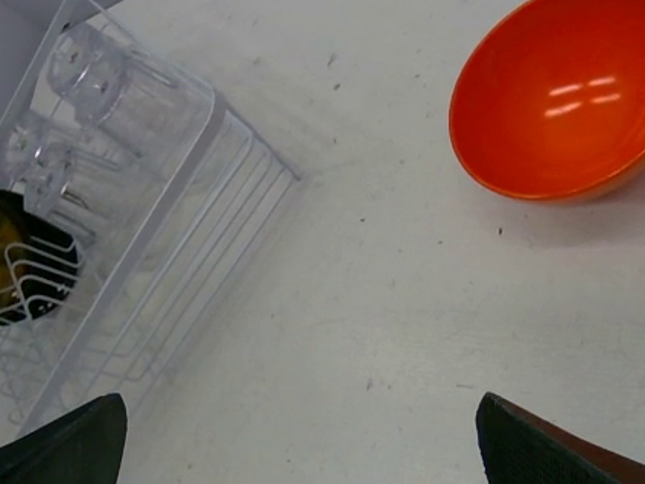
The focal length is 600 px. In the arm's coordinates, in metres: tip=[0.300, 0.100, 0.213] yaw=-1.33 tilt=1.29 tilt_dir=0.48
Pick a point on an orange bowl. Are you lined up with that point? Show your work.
Orange bowl: pixel (572, 92)
Spot straight below the gripper: (556, 451)
Error right in the picture ~ 0.040 m
Error up in the picture ~ 0.176 m
Picture right, in the arm's axes = (cos(yaw), sin(yaw)) = (cos(-1.33), sin(-1.33)) = (0.238, -0.971)
Picture up, in the arm's axes = (-sin(yaw), cos(yaw)) = (0.971, 0.238)
Move = error right * picture right + error up * picture up = 0.040 * (0.238, -0.971) + 0.176 * (0.971, 0.238) = (0.180, 0.003) m
Target = tip + move = (0.300, 0.100) + (0.180, 0.003) = (0.480, 0.103) m
Distance to move = sqrt(0.180**2 + 0.003**2) = 0.180 m
Lined up (within 0.02 m)? 0.180 >= 0.02, so no
